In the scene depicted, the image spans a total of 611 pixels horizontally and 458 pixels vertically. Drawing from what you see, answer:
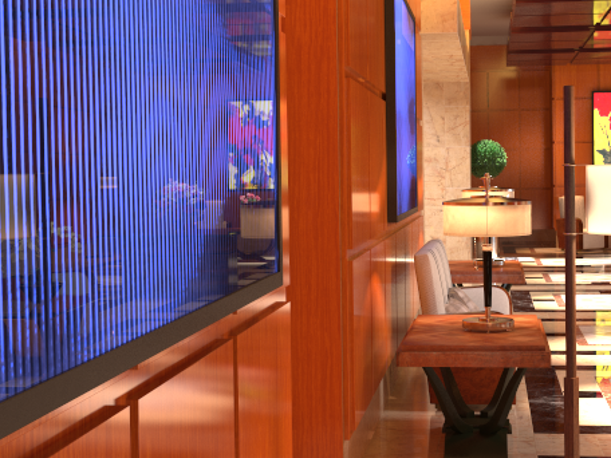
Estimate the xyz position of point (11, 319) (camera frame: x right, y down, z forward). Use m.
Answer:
(-0.34, 0.10, 1.38)

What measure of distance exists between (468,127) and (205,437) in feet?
49.3

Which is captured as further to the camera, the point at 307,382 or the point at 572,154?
the point at 307,382

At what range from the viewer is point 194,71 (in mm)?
2237

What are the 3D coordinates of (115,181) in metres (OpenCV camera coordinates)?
(-0.28, -0.07, 1.76)

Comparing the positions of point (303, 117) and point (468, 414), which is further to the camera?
point (468, 414)

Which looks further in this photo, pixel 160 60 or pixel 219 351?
pixel 219 351

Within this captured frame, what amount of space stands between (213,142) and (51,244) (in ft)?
2.98

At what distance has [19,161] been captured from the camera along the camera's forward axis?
1.41 m

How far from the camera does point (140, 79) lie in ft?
6.19

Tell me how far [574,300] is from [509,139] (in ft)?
68.7

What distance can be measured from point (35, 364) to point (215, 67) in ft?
3.53

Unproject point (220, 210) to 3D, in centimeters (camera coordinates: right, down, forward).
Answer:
(-17, -4, 244)

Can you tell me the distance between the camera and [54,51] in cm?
152

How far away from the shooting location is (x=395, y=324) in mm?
7493

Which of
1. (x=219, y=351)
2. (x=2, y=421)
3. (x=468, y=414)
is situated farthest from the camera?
(x=468, y=414)

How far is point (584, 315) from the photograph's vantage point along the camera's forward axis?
38.0 ft

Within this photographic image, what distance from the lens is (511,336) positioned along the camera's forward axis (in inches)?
230

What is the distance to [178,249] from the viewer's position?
6.93ft

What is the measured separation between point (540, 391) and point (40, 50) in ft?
21.4

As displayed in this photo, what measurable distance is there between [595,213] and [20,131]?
218 cm

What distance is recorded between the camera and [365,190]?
5.73m

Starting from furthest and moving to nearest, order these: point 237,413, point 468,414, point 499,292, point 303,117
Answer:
point 499,292 → point 468,414 → point 303,117 → point 237,413
